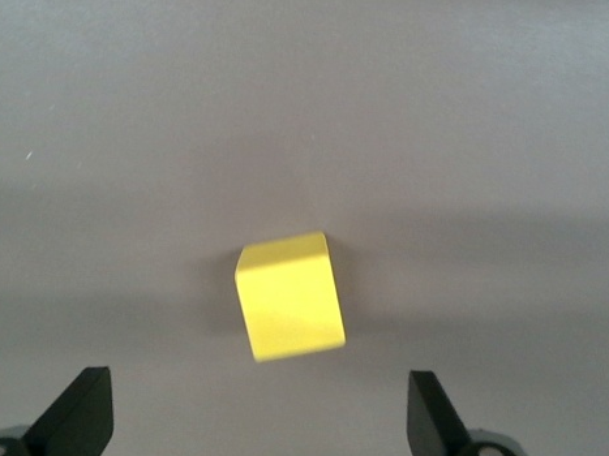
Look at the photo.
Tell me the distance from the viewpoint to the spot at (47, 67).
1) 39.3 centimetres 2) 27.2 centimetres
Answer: 2) 27.2 centimetres
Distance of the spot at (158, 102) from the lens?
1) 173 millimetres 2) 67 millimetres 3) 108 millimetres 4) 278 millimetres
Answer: 4) 278 millimetres
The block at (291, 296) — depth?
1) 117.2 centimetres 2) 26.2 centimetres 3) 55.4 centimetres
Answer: 2) 26.2 centimetres
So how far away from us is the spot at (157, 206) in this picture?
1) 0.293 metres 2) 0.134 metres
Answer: 1) 0.293 metres
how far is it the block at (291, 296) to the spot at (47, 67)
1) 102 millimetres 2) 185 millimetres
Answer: 2) 185 millimetres
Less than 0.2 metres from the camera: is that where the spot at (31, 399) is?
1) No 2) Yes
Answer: 1) No
